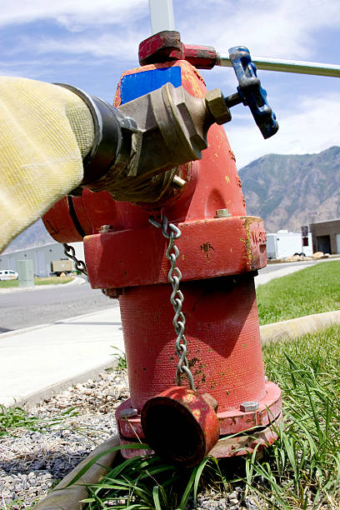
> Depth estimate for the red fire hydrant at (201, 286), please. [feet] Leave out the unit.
4
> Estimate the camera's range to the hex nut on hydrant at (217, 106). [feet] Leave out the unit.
4
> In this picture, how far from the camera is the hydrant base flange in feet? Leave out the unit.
4
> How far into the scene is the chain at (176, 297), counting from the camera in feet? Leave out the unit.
4
